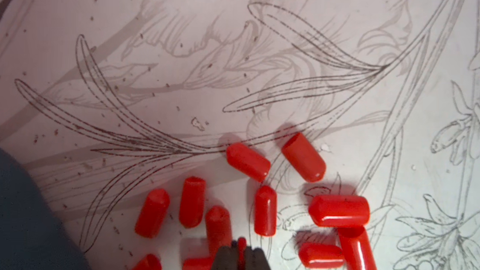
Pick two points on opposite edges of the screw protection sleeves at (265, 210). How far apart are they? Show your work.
Actual size ≈ 1.9 cm
Opposite edges: (265, 185), (265, 236)
Size in the image = 236 - 185 = 51 px
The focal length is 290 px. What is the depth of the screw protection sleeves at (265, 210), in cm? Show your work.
Depth = focal length × actual size / size in the image = 290 × 1.9 / 51 = 10.8 cm
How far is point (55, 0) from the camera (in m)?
0.109
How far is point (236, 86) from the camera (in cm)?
11.5
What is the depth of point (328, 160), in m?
0.120
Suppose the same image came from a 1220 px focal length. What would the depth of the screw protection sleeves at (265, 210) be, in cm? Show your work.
Depth = focal length × actual size / size in the image = 1220 × 1.9 / 51 = 45.5 cm
